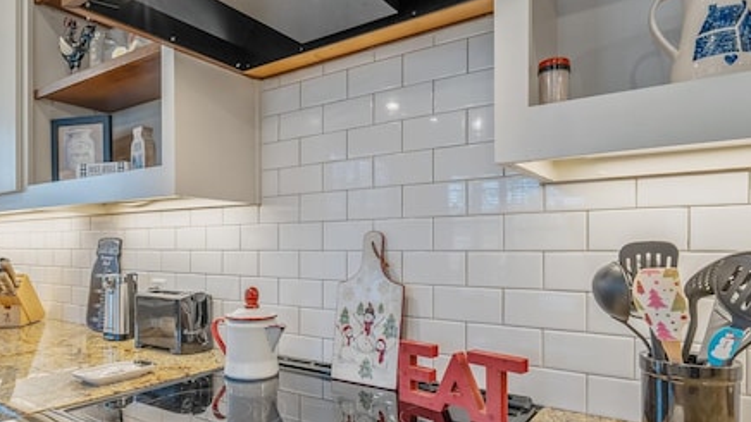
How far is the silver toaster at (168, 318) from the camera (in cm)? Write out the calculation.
Edges: (134, 322), (212, 322)
True size ≈ 22.9 cm
Size in the image = 212 - 134 = 78 px
Focal length ≈ 520 px
Distance from the camera = focal length × true size / size in the image = 520 × 22.9 / 78 = 152.7 cm
